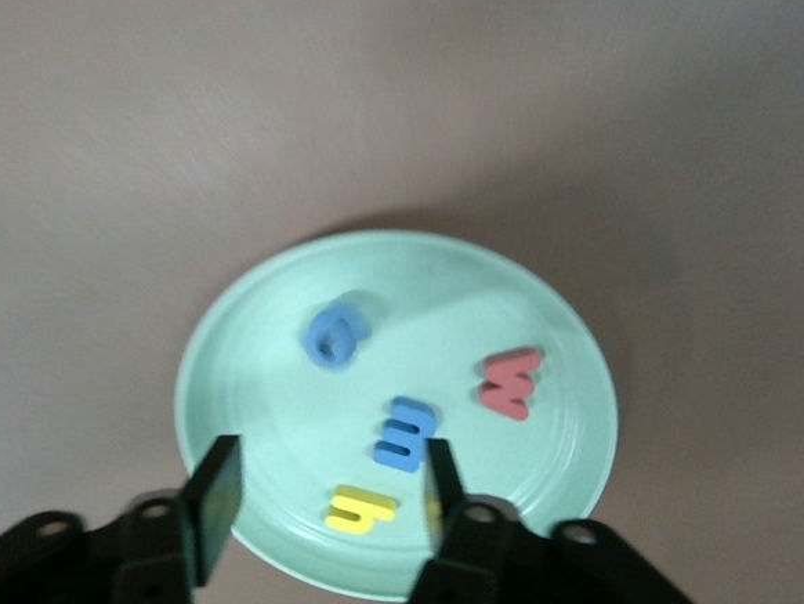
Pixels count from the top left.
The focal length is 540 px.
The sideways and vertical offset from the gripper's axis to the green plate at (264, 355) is 3.9 cm left and 1.6 cm up.
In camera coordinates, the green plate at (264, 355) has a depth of 25.9 cm.
